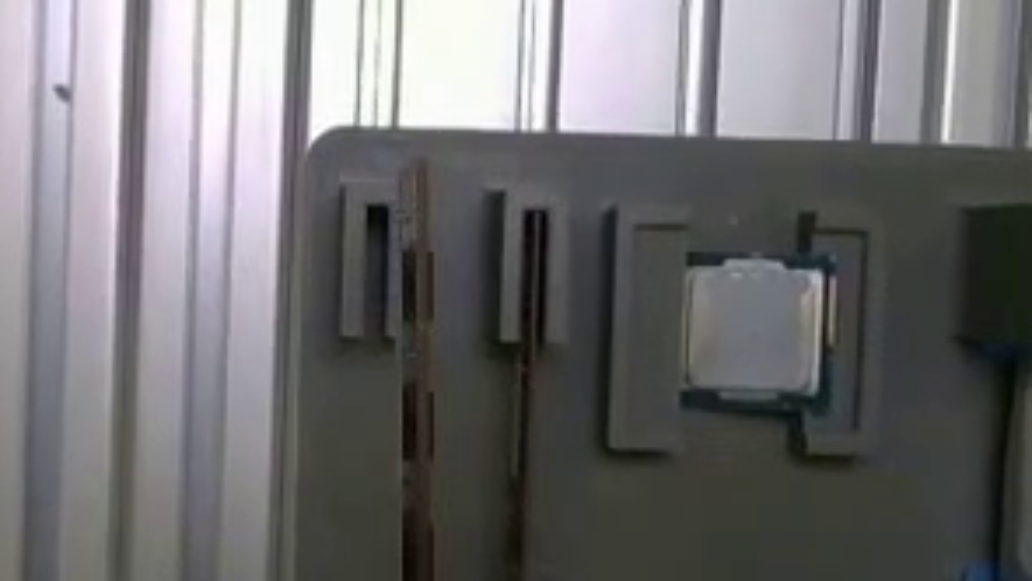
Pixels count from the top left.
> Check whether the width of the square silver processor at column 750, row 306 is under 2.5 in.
Yes
